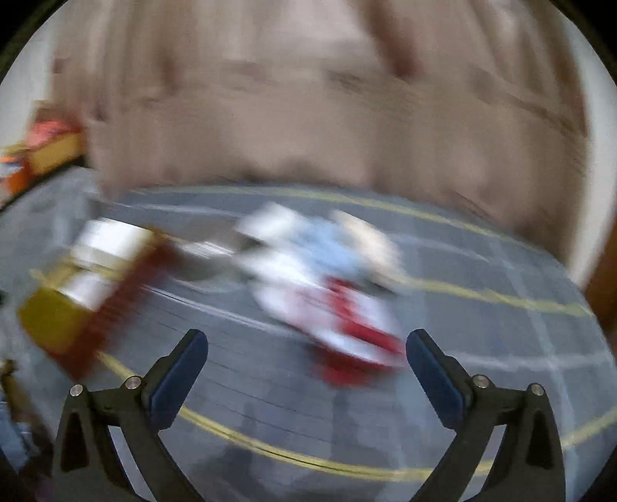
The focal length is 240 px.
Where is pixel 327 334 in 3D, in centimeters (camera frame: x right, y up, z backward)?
(1.4, -5.1, -16.3)

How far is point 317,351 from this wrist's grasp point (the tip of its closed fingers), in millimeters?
78

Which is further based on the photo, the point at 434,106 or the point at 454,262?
the point at 434,106

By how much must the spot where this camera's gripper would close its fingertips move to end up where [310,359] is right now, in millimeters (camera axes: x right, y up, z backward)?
(2, -45, -59)

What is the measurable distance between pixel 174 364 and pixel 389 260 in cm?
21.3

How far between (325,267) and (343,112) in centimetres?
34.2

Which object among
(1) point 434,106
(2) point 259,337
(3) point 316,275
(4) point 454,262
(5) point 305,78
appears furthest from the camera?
(5) point 305,78

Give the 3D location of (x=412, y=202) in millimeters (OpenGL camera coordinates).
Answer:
(221, 126, -457)

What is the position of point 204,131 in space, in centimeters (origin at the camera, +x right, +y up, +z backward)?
(-24.2, 30.7, -46.2)

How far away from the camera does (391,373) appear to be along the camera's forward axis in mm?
175

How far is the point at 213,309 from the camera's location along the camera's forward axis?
0.758 ft

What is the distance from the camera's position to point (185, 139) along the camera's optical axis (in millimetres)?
488

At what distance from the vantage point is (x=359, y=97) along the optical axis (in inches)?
14.86

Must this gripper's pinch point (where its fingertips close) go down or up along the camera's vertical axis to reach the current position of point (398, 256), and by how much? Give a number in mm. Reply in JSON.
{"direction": "up", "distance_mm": 45}

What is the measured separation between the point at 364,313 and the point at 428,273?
0.144m

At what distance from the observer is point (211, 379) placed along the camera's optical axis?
0.541 ft

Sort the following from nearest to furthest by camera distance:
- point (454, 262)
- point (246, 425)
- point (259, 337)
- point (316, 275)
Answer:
point (246, 425) → point (259, 337) → point (316, 275) → point (454, 262)

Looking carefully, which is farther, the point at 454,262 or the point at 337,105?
the point at 337,105

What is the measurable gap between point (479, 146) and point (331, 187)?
348mm

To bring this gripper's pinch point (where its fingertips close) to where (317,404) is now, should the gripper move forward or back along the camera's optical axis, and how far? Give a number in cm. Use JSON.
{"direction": "forward", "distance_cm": 2.4}

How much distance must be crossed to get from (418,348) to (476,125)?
494 millimetres

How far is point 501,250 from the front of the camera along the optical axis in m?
0.349

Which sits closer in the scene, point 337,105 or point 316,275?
point 316,275

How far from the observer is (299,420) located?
14.2 cm

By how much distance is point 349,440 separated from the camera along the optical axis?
12.9 centimetres

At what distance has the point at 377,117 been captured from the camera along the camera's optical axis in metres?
0.387

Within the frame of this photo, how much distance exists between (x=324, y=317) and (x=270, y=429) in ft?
0.312
